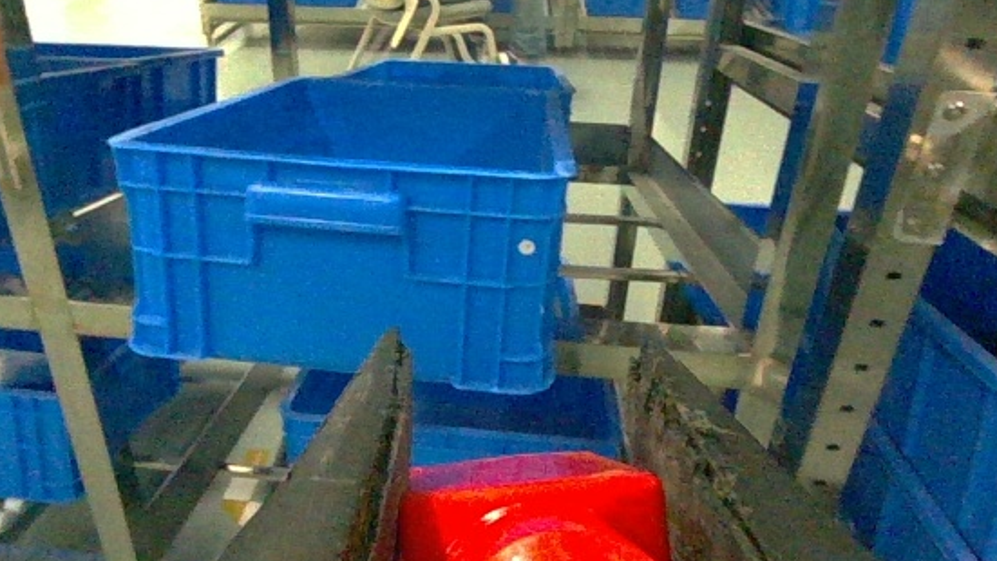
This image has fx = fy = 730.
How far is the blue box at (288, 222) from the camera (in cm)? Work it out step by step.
True span ~ 30.8 cm
Edge pixels: (130, 209), (560, 245)
Span in pixels = sqrt((560 - 130)**2 + (245 - 209)**2) = 432 px
Distance = focal length * true span / span in pixels = 730 * 30.8 / 432 = 52.0 cm
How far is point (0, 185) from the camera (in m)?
0.622
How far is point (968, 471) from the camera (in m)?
0.638
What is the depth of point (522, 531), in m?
0.072
